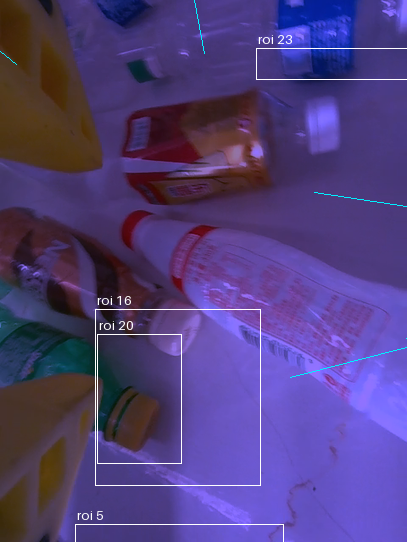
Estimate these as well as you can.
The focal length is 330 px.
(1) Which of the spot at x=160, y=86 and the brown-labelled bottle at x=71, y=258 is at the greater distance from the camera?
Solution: The spot at x=160, y=86.
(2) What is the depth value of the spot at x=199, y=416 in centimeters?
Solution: ~19.6 cm.
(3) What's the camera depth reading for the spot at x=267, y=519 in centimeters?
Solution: ~16.7 cm.
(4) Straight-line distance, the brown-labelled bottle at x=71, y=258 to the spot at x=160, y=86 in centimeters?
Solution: ~19.2 cm.
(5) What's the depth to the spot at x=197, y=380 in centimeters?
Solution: ~20.4 cm.
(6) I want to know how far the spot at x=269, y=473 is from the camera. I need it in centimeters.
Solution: ~17.3 cm.
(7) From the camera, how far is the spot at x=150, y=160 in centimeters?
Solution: ~20.3 cm.
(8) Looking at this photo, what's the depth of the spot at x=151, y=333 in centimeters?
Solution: ~19.1 cm.
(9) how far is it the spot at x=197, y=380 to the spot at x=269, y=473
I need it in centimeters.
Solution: ~6.3 cm.
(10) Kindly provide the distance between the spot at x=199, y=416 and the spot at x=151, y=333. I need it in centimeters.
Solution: ~5.7 cm.
